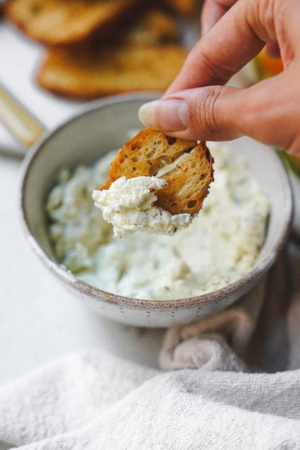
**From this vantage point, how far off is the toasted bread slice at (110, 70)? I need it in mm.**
415

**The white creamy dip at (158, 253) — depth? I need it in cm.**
31.8

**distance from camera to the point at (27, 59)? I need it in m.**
0.443

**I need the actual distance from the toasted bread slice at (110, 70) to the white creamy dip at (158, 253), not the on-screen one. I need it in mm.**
146

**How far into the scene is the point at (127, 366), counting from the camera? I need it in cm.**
30.3

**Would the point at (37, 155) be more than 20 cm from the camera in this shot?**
Yes.

